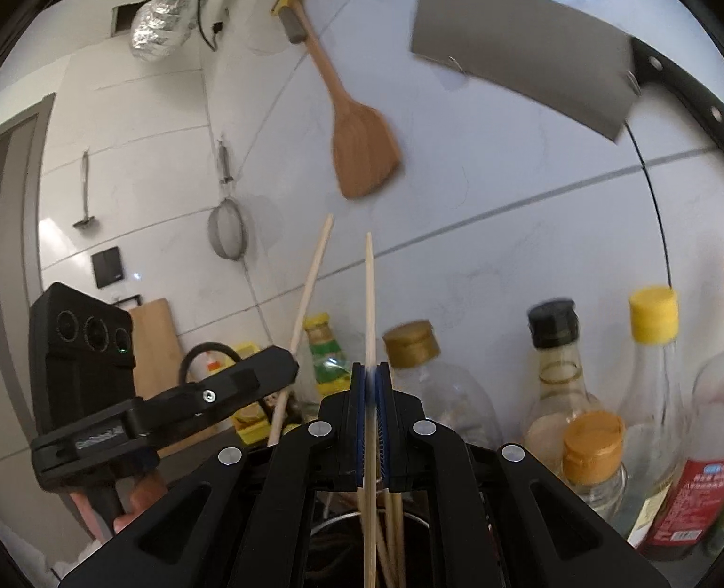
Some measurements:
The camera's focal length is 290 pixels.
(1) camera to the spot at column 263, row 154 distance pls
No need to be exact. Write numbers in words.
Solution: Forty-five centimetres.
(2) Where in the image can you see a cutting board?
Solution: column 153, row 335
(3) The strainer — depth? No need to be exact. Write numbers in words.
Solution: Sixty centimetres.
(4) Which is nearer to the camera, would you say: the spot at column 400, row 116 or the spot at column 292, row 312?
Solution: The spot at column 400, row 116.
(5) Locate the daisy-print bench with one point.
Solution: Not visible.
